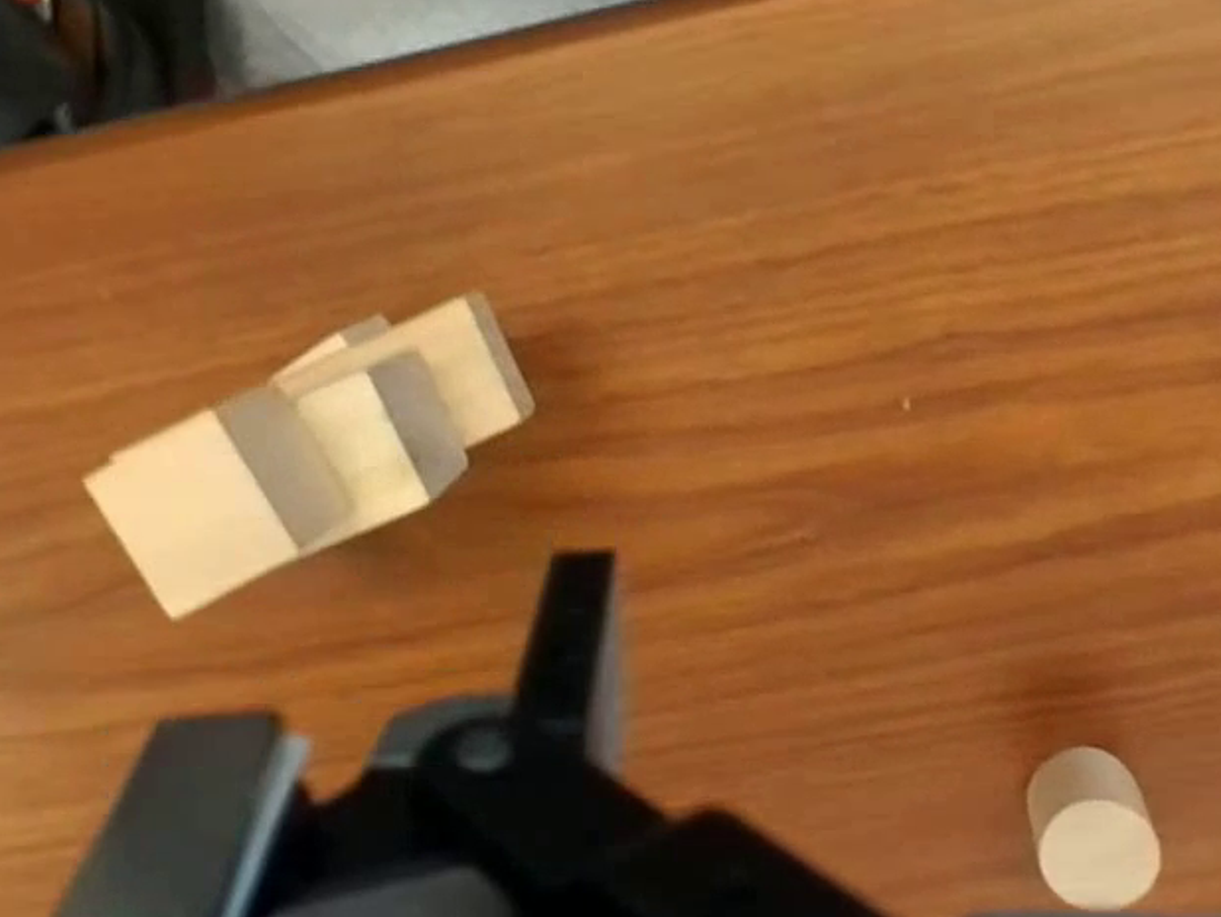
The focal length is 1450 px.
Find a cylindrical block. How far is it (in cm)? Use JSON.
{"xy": [1083, 797], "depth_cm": 35.4}
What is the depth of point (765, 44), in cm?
34.7
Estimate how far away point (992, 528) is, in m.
0.370
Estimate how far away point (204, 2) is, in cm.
111.7
